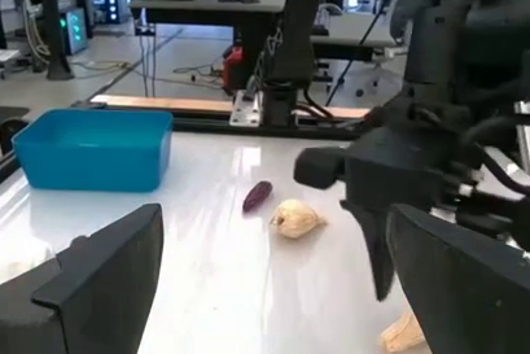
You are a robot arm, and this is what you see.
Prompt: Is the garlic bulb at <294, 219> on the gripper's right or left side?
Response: right

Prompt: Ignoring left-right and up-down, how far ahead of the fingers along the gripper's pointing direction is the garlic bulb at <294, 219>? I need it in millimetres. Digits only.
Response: 295

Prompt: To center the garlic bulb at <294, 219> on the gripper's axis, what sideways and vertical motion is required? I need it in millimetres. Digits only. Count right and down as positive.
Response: (46, 156)

